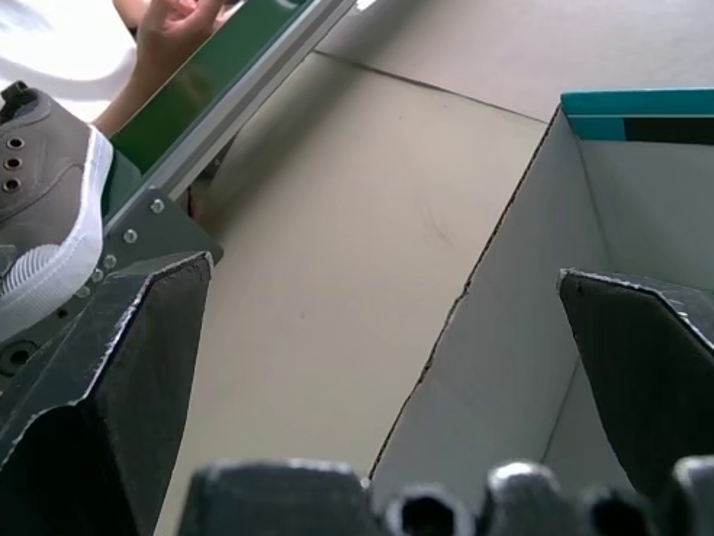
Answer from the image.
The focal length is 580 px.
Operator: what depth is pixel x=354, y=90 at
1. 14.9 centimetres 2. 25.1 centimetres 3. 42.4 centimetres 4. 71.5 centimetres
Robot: 3
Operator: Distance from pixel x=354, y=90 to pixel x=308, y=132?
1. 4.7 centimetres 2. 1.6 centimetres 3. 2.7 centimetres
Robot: 1
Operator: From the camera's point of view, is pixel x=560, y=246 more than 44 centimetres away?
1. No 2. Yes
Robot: 1
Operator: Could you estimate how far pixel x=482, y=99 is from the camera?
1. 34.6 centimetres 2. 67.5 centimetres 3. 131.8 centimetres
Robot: 1
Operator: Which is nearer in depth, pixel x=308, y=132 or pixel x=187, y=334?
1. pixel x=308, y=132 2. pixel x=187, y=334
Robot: 2
